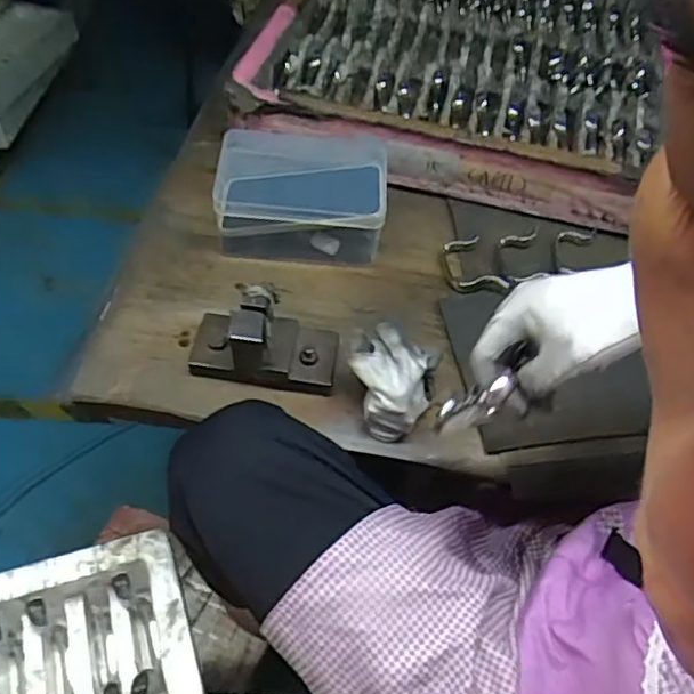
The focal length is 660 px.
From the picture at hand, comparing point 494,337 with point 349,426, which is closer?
point 494,337

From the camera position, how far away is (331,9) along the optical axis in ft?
3.395

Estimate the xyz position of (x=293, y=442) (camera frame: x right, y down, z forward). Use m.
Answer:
(-0.042, 0.075, 0.517)

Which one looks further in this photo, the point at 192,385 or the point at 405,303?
the point at 405,303

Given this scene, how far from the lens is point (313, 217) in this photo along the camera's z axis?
0.677m

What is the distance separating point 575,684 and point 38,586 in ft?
1.364

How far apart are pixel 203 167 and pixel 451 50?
0.462 metres

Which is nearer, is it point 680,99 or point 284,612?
point 284,612

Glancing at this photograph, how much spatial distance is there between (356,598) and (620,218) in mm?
559

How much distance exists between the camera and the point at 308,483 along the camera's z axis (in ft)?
1.604

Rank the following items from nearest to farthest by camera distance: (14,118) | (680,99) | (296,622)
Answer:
1. (296,622)
2. (680,99)
3. (14,118)

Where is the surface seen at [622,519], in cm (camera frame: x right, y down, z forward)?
(22.4, 14.1, 53.8)

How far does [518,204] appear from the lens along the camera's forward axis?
0.797m

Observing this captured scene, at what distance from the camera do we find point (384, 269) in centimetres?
74.3

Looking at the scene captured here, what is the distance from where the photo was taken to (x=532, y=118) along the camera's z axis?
838 mm

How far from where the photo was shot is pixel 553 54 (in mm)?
967

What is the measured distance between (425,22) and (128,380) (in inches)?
28.93

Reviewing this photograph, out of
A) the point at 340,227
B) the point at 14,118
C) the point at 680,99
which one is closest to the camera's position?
the point at 340,227

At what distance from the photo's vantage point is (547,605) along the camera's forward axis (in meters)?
0.490

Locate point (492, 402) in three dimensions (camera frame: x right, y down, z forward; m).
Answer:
(0.089, 0.034, 0.402)

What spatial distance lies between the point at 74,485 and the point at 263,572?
3.440ft

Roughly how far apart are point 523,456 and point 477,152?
358 mm

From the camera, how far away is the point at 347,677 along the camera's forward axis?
455 millimetres
